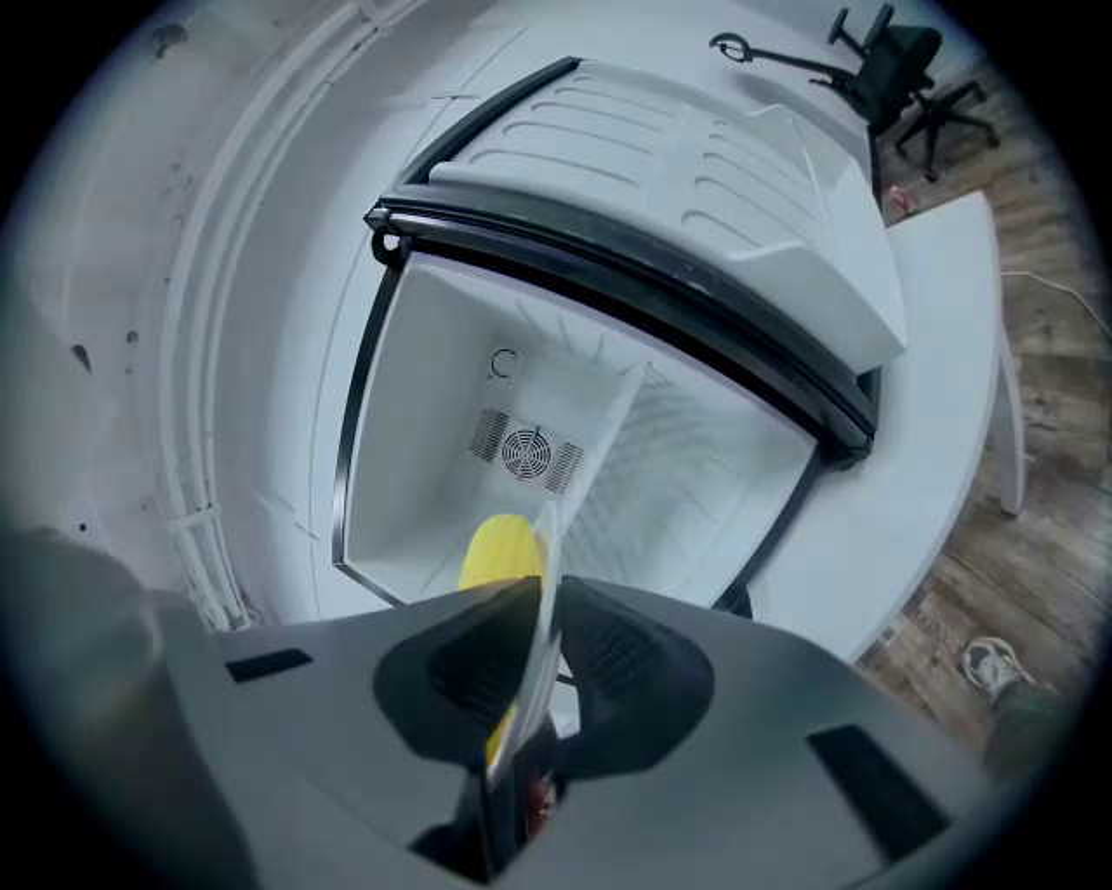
check: width of the round fan vent at pixel column 527, row 456 < 3 centimetres?
[A] No
[B] Yes
Answer:
[A] No
